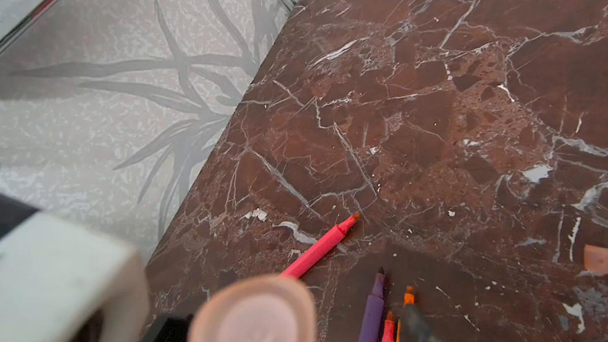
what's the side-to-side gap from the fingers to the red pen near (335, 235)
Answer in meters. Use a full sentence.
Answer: Laterally, the red pen near (335, 235) lies away from the gripper tips by 0.015 meters right.
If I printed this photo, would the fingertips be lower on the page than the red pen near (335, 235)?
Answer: Yes.
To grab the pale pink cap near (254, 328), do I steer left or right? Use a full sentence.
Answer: Measured against the claw, the pale pink cap near (254, 328) lies left.
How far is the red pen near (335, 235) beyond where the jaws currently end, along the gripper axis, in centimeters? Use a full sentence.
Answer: Looking down the gripper's axis, the fingertips are behind the red pen near (335, 235) by 21.4 centimeters.
